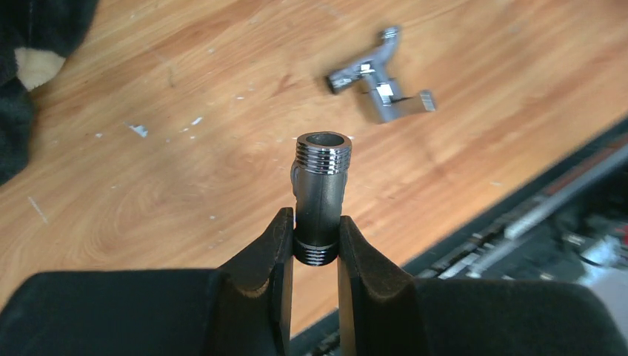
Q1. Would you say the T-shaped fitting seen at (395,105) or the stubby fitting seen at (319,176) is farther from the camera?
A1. The T-shaped fitting.

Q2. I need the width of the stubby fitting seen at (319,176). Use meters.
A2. 0.018 meters.

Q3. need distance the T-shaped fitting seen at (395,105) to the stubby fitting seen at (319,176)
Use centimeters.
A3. 16.0 centimeters.

